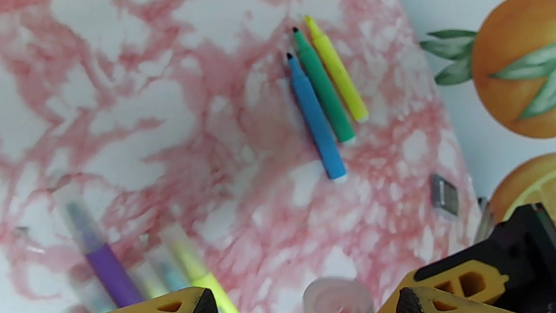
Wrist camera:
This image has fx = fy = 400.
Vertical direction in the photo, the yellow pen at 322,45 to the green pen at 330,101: down.
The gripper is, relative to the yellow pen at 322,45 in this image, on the left.
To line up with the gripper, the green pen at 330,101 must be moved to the left in this image.
